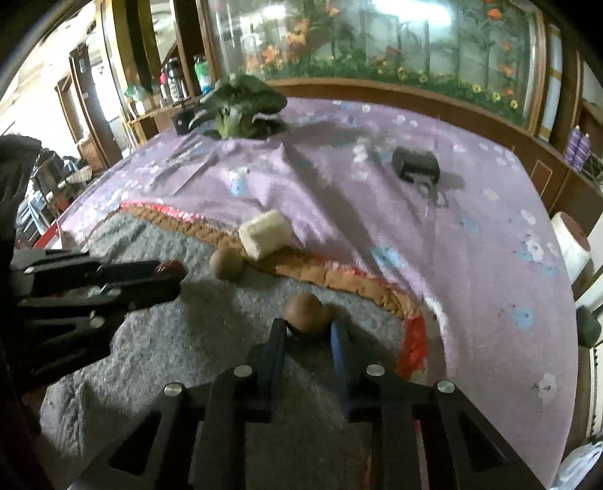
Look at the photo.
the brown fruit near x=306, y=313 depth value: 11.4 centimeters
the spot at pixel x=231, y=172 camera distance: 24.6 centimeters
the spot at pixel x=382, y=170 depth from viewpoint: 23.6 centimeters
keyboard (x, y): not found
